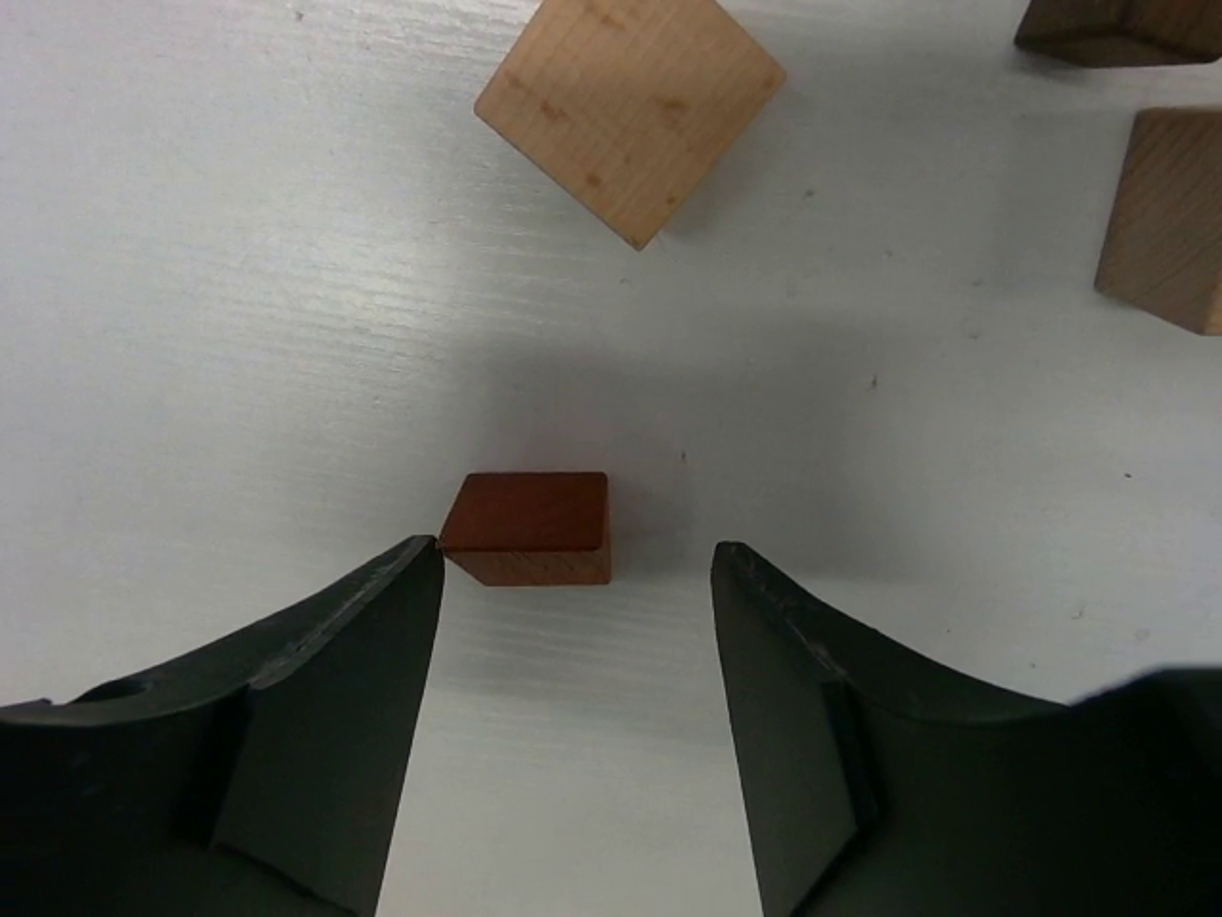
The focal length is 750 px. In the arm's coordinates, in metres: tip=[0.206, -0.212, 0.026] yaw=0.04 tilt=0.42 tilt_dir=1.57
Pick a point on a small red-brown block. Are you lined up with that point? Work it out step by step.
Small red-brown block: at (529, 528)
Spot straight below the gripper: (575, 555)
Offset right in the picture ≈ -0.008 m
Offset up in the picture ≈ 0.011 m
Picture right, in the arm's axes = (cos(yaw), sin(yaw)) = (cos(0.04), sin(0.04)) = (0.999, 0.040)
Picture up, in the arm's axes = (-sin(yaw), cos(yaw)) = (-0.040, 0.999)
Move = offset right × picture right + offset up × picture up = -0.008 × (0.999, 0.040) + 0.011 × (-0.040, 0.999) = (-0.008, 0.011) m
Target = tip + move = (0.206, -0.212) + (-0.008, 0.011) = (0.198, -0.201) m
Distance to move = √((-0.008)² + 0.011²) = 0.014 m
Lined up (within 0.02 m)? 0.014 < 0.02, so yes
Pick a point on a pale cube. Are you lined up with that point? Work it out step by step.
Pale cube: at (629, 109)
Spot straight below the gripper: (575, 555)
Offset right in the picture ≈ 0.009 m
Offset up in the picture ≈ 0.081 m
Picture right, in the arm's axes = (cos(yaw), sin(yaw)) = (cos(0.04), sin(0.04)) = (0.999, 0.040)
Picture up, in the arm's axes = (-sin(yaw), cos(yaw)) = (-0.040, 0.999)
Move = offset right × picture right + offset up × picture up = 0.009 × (0.999, 0.040) + 0.081 × (-0.040, 0.999) = (0.006, 0.081) m
Target = tip + move = (0.206, -0.212) + (0.006, 0.081) = (0.212, -0.131) m
Distance to move = √(0.006² + 0.081²) = 0.081 m
Lined up (within 0.02 m)? 0.081 ≥ 0.02, so no
